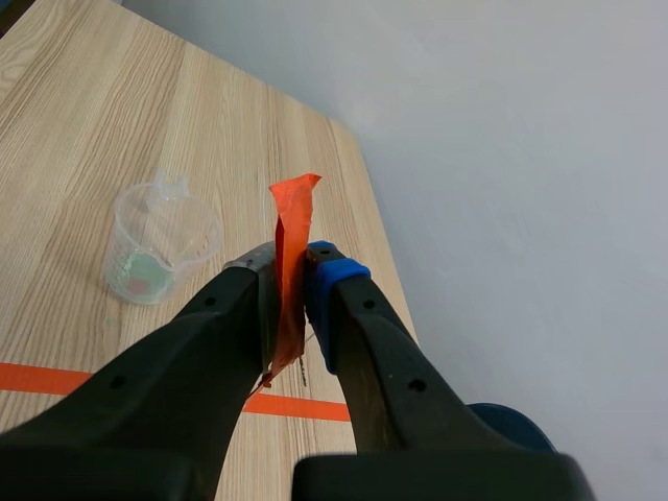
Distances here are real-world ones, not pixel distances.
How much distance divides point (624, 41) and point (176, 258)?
802mm

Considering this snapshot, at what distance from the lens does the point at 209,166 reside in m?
0.574

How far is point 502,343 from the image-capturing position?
1065mm

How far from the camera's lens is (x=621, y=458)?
1105mm

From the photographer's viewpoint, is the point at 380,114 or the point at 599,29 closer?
the point at 599,29

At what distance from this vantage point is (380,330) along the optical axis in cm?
7.9

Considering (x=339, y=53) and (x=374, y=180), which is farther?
(x=374, y=180)

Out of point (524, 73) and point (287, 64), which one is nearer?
point (524, 73)

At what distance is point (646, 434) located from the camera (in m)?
1.044

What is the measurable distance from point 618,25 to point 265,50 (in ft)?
2.233

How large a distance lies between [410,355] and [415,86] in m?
0.862

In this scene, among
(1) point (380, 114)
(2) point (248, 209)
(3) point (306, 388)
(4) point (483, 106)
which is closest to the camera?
(3) point (306, 388)

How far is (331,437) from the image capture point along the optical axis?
42.3cm

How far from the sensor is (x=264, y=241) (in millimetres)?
547

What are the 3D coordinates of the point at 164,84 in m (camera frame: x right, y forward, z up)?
(-0.274, 0.632, 0.256)

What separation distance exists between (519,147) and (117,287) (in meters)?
0.774

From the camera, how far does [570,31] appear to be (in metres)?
0.713

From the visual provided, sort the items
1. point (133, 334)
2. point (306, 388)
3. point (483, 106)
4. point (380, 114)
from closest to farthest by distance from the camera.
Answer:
1. point (133, 334)
2. point (306, 388)
3. point (483, 106)
4. point (380, 114)

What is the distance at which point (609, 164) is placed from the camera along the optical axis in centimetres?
78.9

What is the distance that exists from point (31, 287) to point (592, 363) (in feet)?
3.733

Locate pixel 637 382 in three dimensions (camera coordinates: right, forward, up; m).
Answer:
(0.727, 0.986, -0.330)

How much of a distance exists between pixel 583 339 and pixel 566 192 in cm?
38.6

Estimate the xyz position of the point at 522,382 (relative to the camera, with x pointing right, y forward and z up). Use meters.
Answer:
(0.496, 1.103, -0.366)
